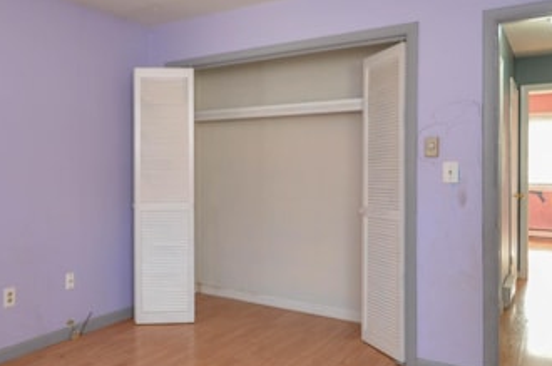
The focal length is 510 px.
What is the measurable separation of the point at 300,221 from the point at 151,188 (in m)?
1.36

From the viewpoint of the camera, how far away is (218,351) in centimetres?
337

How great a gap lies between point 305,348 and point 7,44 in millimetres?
2788

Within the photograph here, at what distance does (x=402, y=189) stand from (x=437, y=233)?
13.3 inches

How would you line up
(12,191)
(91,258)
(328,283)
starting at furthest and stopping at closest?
(328,283) → (91,258) → (12,191)

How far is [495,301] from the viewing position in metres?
3.11

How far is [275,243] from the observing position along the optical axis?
15.3ft

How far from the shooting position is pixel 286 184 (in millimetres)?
4605

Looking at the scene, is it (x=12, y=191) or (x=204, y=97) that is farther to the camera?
(x=204, y=97)

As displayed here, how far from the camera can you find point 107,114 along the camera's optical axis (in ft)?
12.7

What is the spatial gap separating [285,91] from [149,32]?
1.26 m

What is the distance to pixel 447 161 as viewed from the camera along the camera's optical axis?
3.24 m

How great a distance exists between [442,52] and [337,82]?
1136 mm

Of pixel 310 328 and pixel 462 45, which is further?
pixel 310 328

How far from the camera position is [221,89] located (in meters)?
4.84

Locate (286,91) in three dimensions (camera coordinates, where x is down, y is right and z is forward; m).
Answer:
(-0.77, 0.06, 4.52)

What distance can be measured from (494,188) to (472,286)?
58 cm

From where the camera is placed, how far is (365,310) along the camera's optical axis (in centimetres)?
374

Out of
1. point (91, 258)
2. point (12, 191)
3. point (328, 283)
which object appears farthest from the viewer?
point (328, 283)

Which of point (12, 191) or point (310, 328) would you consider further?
point (310, 328)

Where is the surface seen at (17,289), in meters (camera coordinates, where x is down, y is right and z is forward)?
(0.69, -1.67, 3.08)

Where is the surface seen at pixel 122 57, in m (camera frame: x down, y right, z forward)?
(-1.00, -1.24, 4.06)

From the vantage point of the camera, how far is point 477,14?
3.20 m
